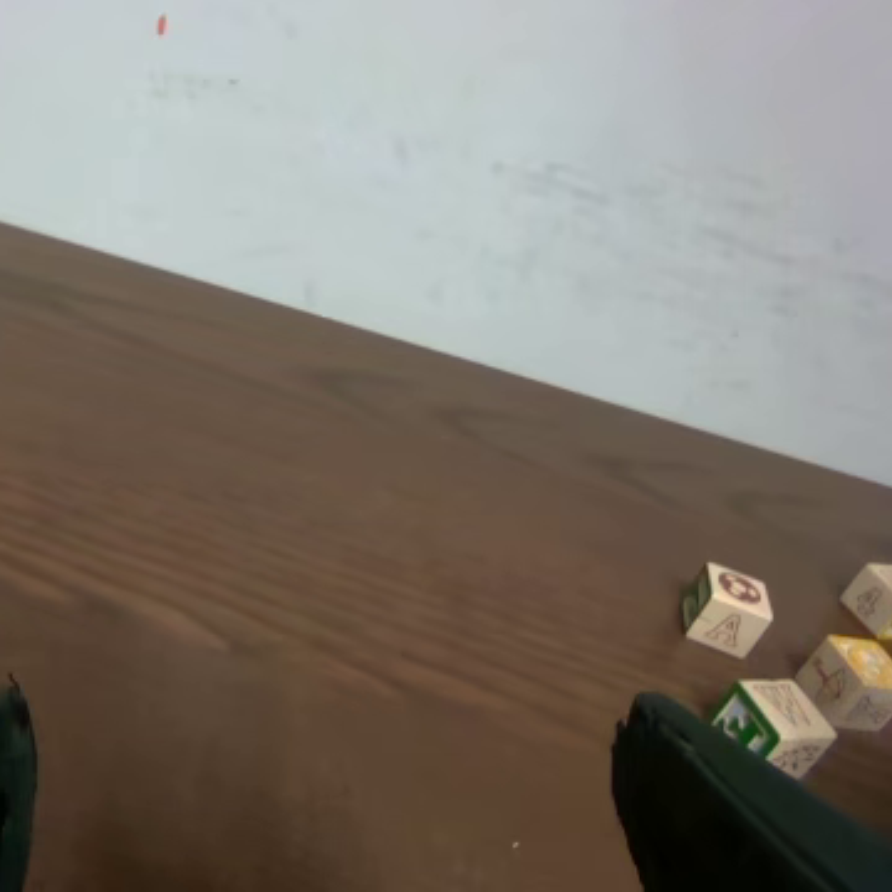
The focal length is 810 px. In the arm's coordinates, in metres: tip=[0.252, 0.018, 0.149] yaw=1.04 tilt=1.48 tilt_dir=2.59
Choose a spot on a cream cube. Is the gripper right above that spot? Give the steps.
Cream cube: at (858, 690)
Going straight down, the gripper lands: below the picture
Gap right in the picture: about 0.283 m
Gap up in the picture: about 0.185 m
Picture right, in the arm's axes = (cos(yaw), sin(yaw)) = (cos(1.04), sin(1.04)) = (0.506, 0.862)
Picture up, in the arm's axes = (-sin(yaw), cos(yaw)) = (-0.862, 0.506)
Move = gap right * picture right + gap up * picture up = 0.283 * (0.506, 0.862) + 0.185 * (-0.862, 0.506) = (-0.016, 0.338) m
New position = tip + move = (0.252, 0.018) + (-0.016, 0.338) = (0.236, 0.356) m
Distance to move = sqrt((-0.016)^2 + 0.338^2) = 0.338 m
Lined up (within 0.02 m)? 0.338 >= 0.02, so no
